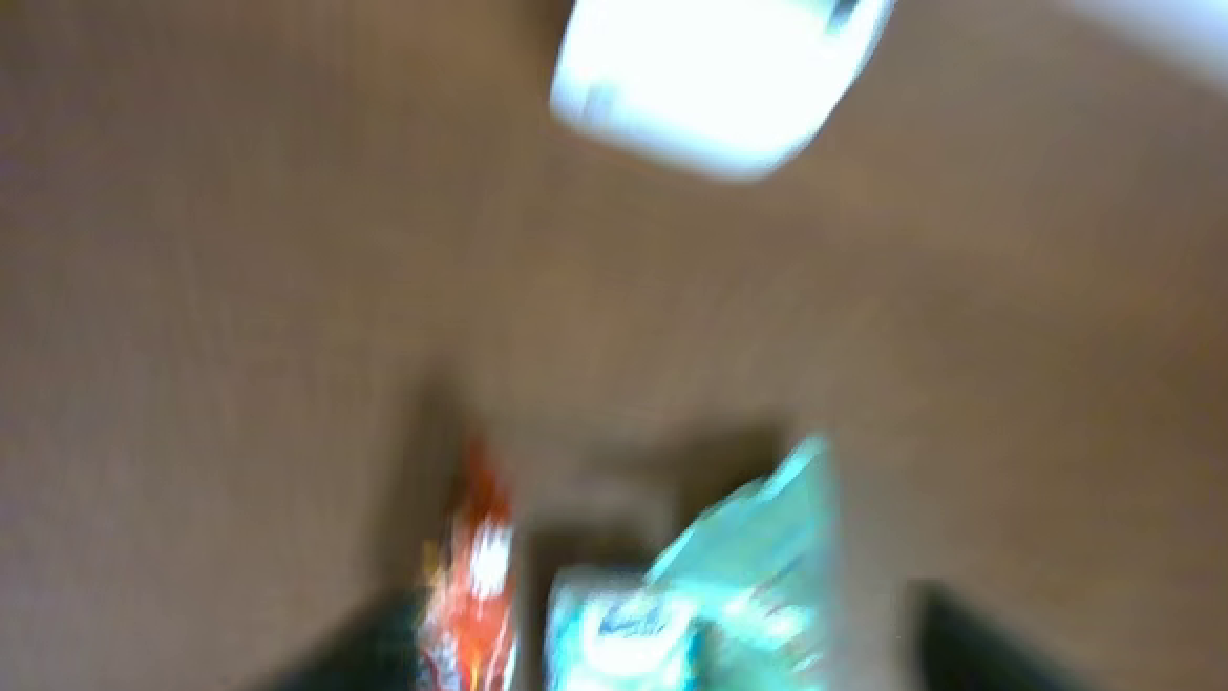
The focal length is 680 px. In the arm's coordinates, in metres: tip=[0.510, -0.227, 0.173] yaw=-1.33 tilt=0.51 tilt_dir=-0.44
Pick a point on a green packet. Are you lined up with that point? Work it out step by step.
Green packet: pixel (748, 563)
Spot straight below the gripper: (520, 437)
Gap right in the picture ≈ 0.078 m
Gap up in the picture ≈ -0.045 m
Picture right, in the arm's axes = (cos(yaw), sin(yaw)) = (cos(-1.33), sin(-1.33)) = (0.238, -0.971)
Picture up, in the arm's axes = (-sin(yaw), cos(yaw)) = (0.971, 0.238)
Move = gap right × picture right + gap up × picture up = 0.078 × (0.238, -0.971) + (-0.045) × (0.971, 0.238) = (-0.025, -0.086) m
Target = tip + move = (0.510, -0.227) + (-0.025, -0.086) = (0.485, -0.313) m
Distance to move = √((-0.025)² + (-0.086)²) = 0.090 m
Lined up (within 0.02 m)? 0.090 ≥ 0.02, so no
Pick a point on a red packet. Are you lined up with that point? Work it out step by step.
Red packet: pixel (464, 637)
Spot straight below the gripper: (520, 437)
Gap right in the picture ≈ -0.023 m
Gap up in the picture ≈ -0.064 m
Picture right, in the arm's axes = (cos(yaw), sin(yaw)) = (cos(-1.33), sin(-1.33)) = (0.238, -0.971)
Picture up, in the arm's axes = (-sin(yaw), cos(yaw)) = (0.971, 0.238)
Move = gap right × picture right + gap up × picture up = -0.023 × (0.238, -0.971) + (-0.064) × (0.971, 0.238) = (-0.068, 0.007) m
Target = tip + move = (0.510, -0.227) + (-0.068, 0.007) = (0.442, -0.220) m
Distance to move = √((-0.068)² + 0.007²) = 0.068 m
Lined up (within 0.02 m)? 0.068 ≥ 0.02, so no
